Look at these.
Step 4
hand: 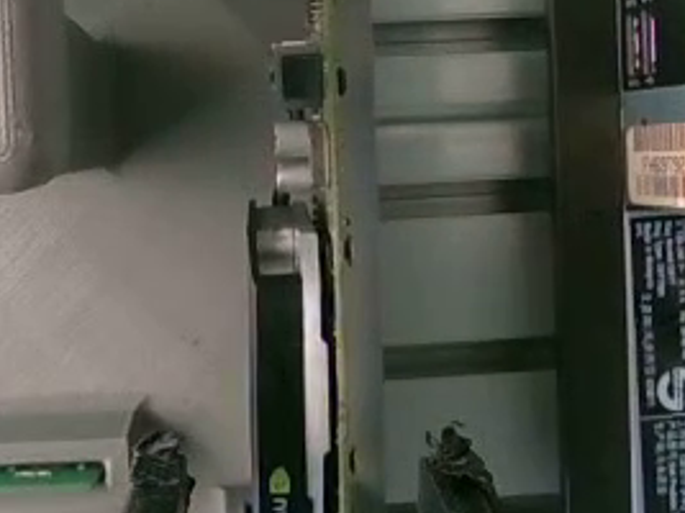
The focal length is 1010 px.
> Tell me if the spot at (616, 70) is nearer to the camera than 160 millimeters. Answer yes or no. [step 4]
no
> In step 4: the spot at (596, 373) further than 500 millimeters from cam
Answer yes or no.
no
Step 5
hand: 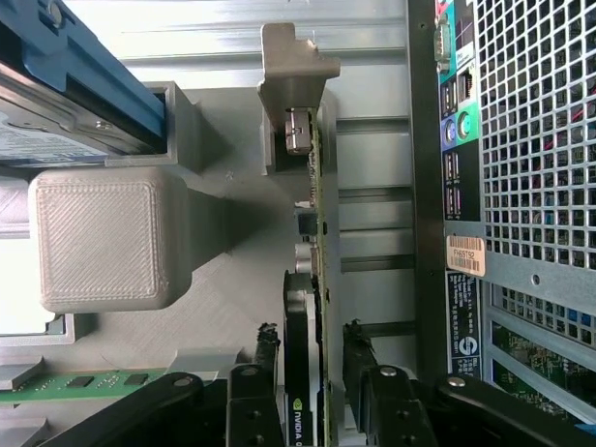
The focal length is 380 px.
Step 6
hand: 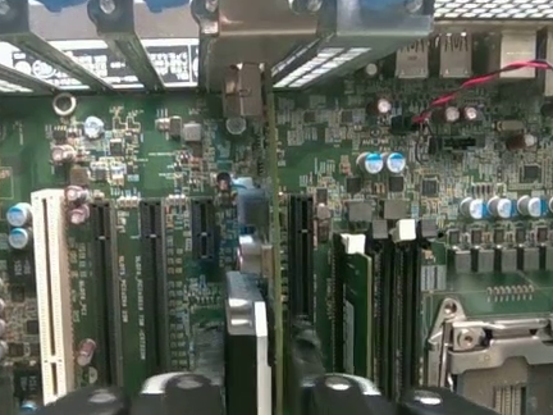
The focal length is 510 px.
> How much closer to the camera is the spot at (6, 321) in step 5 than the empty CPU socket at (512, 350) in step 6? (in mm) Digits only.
40
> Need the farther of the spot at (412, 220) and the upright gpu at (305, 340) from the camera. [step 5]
spot at (412, 220)
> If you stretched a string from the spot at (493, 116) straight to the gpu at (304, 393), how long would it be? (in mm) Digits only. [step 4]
108
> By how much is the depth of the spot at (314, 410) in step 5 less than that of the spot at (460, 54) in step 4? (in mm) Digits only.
107
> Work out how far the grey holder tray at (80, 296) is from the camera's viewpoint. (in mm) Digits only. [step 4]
239
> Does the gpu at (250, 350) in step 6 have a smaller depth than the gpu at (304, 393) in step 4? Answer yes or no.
yes
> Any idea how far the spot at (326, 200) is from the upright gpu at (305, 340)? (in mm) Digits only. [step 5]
95
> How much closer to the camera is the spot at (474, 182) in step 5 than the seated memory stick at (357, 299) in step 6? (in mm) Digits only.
29
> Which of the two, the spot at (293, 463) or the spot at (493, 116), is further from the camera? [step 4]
spot at (493, 116)
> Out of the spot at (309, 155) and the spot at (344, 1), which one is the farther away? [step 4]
spot at (344, 1)
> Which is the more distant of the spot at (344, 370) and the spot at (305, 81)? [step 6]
spot at (344, 370)
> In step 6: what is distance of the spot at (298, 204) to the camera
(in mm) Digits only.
210
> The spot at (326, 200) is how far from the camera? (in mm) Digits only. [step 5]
215
